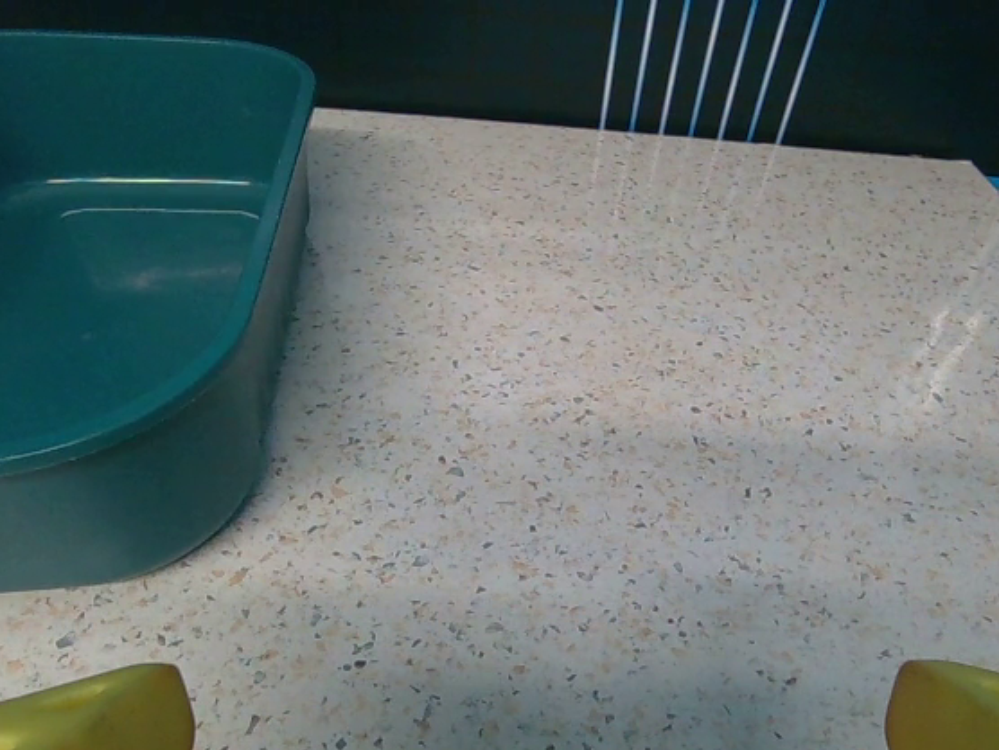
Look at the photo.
Are the gripper fingertips closer than 20cm to the teal bin at (132, 189)? Write 1 for yes and 0 for no.

0

